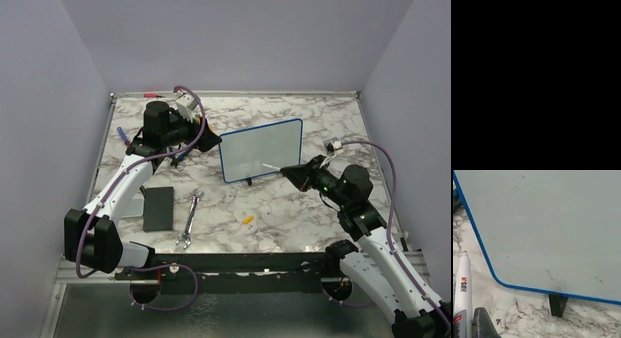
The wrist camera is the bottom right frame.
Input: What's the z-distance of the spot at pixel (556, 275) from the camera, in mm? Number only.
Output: 367
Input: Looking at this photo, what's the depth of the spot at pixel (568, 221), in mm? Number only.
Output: 313
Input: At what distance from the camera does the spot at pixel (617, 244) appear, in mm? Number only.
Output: 308
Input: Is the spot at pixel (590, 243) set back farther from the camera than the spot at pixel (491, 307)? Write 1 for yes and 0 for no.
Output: 0
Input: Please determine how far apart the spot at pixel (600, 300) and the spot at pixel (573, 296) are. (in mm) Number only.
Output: 30
